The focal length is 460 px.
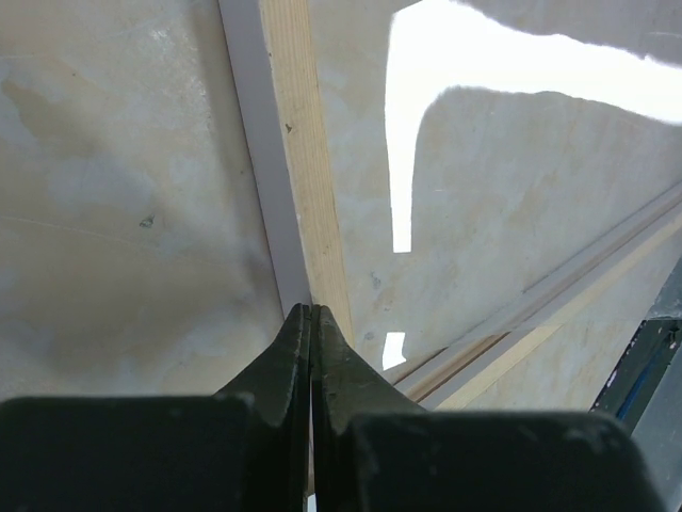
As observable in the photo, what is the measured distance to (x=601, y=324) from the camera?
0.377m

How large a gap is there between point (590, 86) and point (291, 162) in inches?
8.65

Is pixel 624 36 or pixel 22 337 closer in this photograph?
pixel 22 337

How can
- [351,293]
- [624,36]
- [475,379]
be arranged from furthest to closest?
1. [624,36]
2. [475,379]
3. [351,293]

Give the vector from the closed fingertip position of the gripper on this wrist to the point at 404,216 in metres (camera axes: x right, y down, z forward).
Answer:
(0.036, -0.036, 0.047)

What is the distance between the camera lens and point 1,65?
98 millimetres

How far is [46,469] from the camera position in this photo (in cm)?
2.9

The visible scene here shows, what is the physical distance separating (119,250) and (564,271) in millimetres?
277

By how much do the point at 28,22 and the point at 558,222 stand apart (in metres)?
0.279

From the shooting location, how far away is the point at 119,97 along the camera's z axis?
0.115m

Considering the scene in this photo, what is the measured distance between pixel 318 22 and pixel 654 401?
565 millimetres

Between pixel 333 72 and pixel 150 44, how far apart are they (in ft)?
0.200

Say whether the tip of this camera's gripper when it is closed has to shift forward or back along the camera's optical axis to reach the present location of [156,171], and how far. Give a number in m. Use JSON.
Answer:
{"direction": "back", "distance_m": 0.023}

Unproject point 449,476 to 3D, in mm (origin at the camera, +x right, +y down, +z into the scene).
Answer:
(7, 14, 31)

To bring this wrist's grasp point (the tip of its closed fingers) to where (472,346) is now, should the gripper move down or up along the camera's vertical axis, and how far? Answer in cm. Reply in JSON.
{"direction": "down", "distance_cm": 3.0}

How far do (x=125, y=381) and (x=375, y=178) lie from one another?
113 millimetres

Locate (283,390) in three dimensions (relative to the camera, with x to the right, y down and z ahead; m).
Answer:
(-0.010, 0.023, 0.079)

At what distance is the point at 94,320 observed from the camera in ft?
0.409

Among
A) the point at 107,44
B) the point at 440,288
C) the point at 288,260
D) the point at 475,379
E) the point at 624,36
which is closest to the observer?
the point at 107,44

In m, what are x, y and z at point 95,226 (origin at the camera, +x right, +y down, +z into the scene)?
(-0.066, -0.008, 0.119)

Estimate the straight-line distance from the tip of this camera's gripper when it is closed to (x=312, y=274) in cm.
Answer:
1.3

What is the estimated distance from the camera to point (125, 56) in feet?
0.372

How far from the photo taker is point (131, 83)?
0.116m

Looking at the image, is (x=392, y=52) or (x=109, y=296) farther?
(x=392, y=52)

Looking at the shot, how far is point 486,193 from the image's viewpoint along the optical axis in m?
0.230

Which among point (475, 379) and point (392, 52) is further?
point (475, 379)

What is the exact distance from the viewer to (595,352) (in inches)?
15.14
